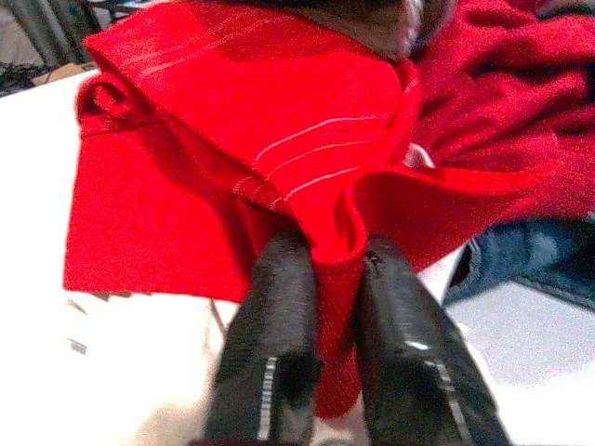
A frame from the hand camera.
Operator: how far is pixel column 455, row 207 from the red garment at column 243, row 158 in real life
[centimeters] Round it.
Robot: 6 cm
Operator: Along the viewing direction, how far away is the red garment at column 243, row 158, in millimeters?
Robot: 105 mm
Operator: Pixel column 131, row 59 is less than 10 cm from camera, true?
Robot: no
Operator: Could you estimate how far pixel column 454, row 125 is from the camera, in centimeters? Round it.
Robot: 16 cm
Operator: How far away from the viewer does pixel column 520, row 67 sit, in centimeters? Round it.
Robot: 16 cm
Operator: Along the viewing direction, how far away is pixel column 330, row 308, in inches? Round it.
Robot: 3 in
